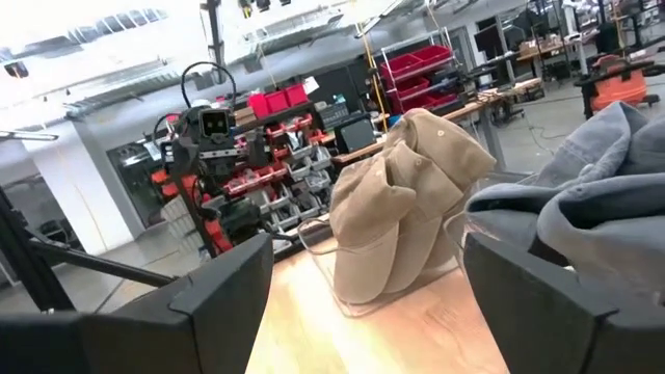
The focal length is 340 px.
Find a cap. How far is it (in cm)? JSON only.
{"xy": [440, 140], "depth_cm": 43.5}
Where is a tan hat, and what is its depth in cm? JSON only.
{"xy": [375, 203], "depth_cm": 40.4}
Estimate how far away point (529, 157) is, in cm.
313.1
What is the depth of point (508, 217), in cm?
23.1
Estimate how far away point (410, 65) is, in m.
5.061
